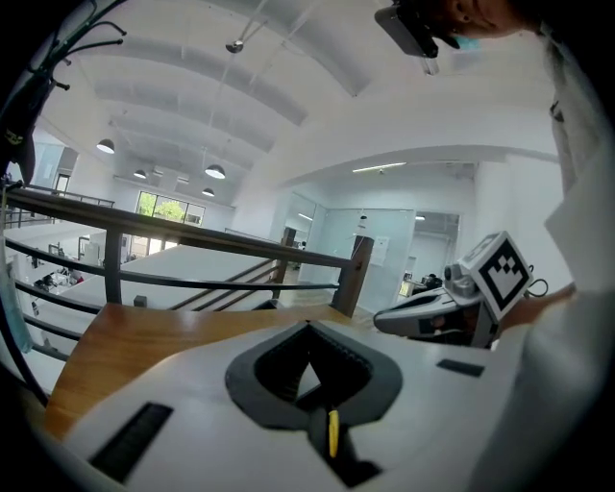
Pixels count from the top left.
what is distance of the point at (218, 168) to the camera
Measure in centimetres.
321.6 cm, roughly.
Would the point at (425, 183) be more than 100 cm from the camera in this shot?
yes
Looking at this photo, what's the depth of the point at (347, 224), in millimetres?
Roughly 4061 mm.
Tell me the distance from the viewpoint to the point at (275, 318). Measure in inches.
It's roughly 22.7 in from the lens.
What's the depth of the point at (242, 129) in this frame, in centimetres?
Approximately 325.1 cm.
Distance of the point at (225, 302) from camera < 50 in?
no
